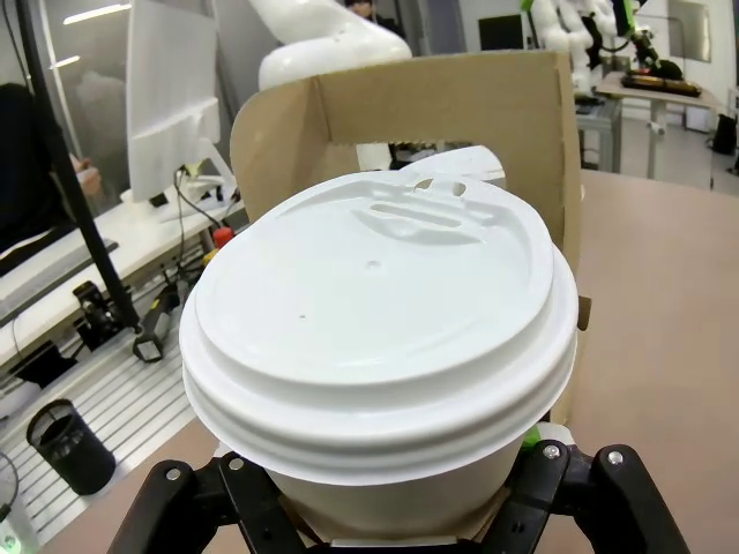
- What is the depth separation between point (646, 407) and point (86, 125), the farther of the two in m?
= 2.001
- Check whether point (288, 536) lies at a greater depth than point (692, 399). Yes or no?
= no
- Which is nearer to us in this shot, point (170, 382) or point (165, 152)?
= point (170, 382)
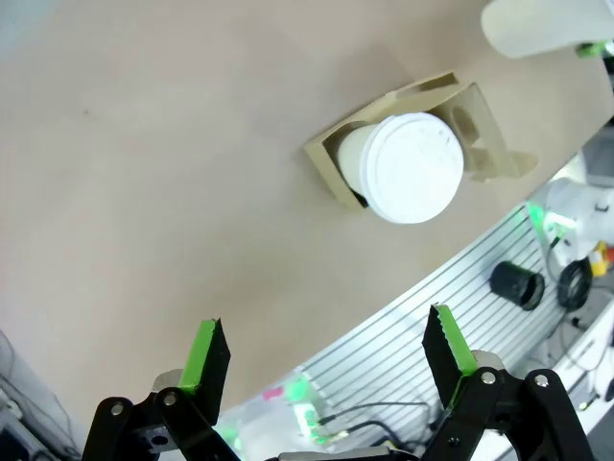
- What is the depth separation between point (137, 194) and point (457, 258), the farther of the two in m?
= 0.268
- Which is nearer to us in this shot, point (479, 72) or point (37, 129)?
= point (37, 129)
